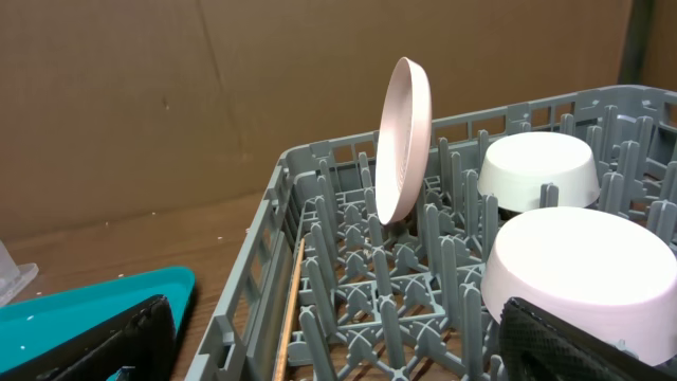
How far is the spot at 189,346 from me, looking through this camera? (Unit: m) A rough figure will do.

About 0.34 metres from the camera.

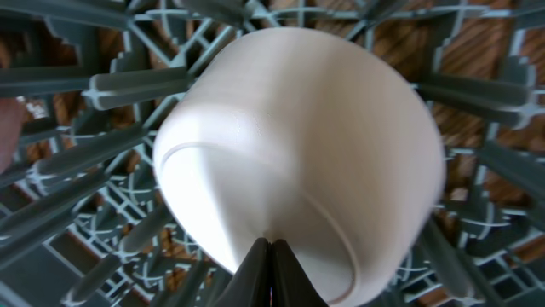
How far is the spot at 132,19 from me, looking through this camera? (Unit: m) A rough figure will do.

About 0.17 metres from the camera.

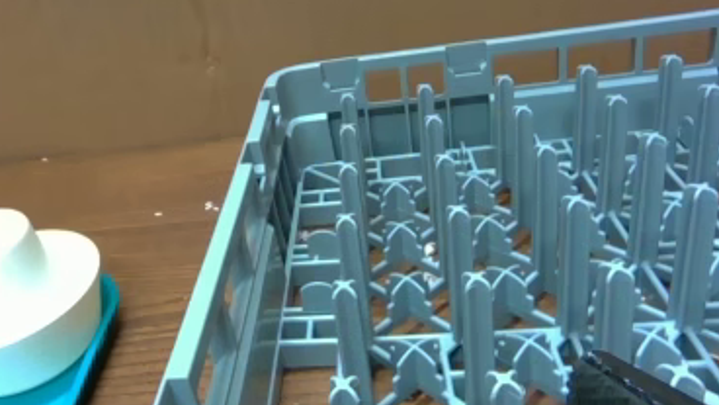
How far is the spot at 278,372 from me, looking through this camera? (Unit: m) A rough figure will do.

About 0.35 metres from the camera.

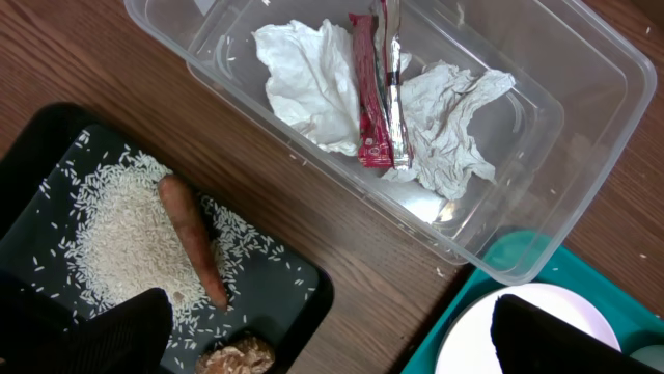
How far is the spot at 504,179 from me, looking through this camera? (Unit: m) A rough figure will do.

About 0.32 metres from the camera.

